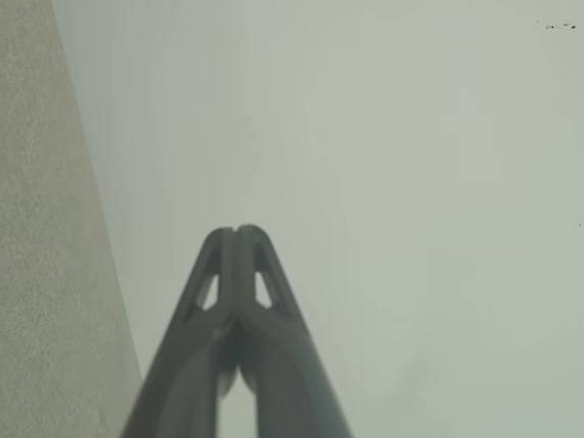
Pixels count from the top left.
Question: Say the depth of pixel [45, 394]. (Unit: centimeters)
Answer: 29.5 cm

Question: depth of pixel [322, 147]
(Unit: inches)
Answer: 26.8 in

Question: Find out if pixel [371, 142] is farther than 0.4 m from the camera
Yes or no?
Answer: yes

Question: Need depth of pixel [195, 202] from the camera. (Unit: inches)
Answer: 29.0 in

